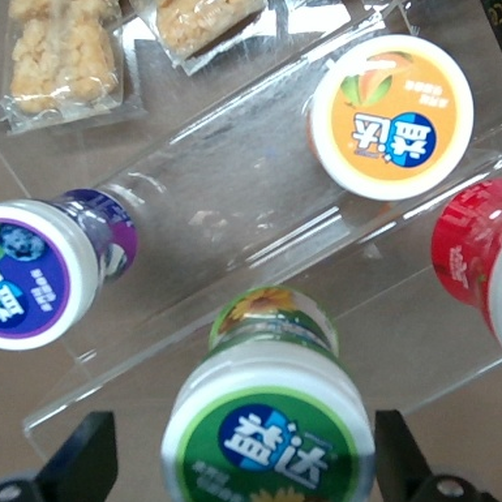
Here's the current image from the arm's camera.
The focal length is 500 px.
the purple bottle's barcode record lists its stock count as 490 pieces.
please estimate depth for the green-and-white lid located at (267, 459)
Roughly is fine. 5 inches
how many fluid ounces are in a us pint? there are 16 us fluid ounces in a us pint.
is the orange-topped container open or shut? it's shut
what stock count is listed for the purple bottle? its listed stock count is 490 pieces.
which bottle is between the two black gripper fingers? the one with the green label on its lid is between the fingers.
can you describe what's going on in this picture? a gripper with two black fingers is over a surface with several small plastic bottles that have white-rimmed caps in green, orange and purple, plus a red one partly cut off at the right. there's a clear plastic tray or sheet among them, and some wrapped crunchy-looking snacks at the top left.
